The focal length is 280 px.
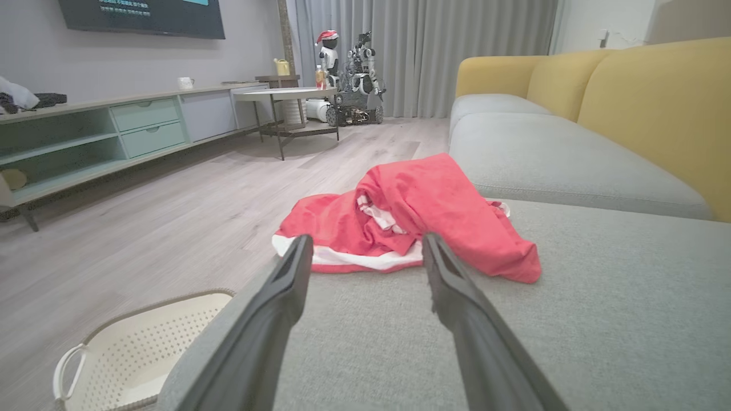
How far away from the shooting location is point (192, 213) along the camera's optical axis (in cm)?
131.7

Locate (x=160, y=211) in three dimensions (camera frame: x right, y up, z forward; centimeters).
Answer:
(-101.2, 3.4, 135.1)

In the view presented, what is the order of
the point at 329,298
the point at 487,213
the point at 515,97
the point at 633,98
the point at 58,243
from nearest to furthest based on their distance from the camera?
the point at 329,298 < the point at 487,213 < the point at 633,98 < the point at 58,243 < the point at 515,97

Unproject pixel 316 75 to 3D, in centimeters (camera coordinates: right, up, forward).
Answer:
(-38.7, 112.6, 218.4)

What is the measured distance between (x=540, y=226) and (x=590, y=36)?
2524 mm

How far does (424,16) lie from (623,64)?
2.768 metres

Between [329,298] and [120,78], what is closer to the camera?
[329,298]

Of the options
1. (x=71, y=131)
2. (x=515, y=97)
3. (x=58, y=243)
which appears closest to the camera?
(x=58, y=243)

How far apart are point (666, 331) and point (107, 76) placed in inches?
97.11

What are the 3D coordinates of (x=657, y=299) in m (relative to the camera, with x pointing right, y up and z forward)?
(0.285, -0.079, 0.259)

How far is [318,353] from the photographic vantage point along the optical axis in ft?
0.807

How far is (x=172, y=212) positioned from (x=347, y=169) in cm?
98.9

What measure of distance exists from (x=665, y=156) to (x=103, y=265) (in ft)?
6.113

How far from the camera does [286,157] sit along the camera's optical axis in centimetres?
212.0

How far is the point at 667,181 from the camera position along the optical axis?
617 millimetres

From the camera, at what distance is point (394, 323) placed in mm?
263

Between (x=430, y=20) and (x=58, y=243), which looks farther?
(x=430, y=20)

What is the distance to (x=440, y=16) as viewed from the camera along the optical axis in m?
3.128

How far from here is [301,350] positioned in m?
0.251

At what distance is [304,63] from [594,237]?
418.3 cm

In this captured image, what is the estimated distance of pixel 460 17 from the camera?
308.1cm

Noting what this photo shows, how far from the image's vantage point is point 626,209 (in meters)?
0.579

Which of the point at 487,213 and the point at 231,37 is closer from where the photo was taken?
the point at 487,213
